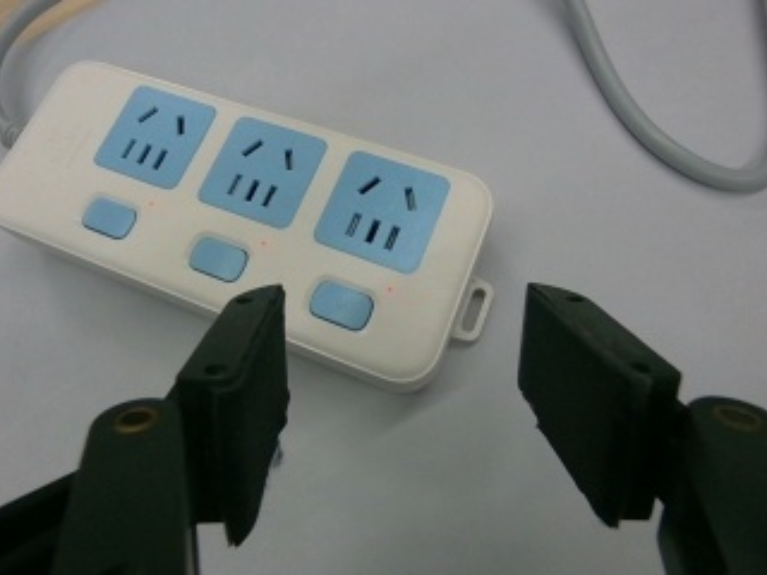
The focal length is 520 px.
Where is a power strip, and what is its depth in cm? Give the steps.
Pixel: (238, 221)
Endpoints: (188, 303), (267, 113)
Size in pixels = √((267 − 188)² + (303 − 113)²) = 206 px
Actual size ≈ 7.0 cm
Distance = focal length × actual size ÷ size in pixels = 520 × 7.0 ÷ 206 = 17.7 cm
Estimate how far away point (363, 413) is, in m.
0.174
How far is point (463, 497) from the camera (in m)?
0.163
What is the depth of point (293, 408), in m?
0.176
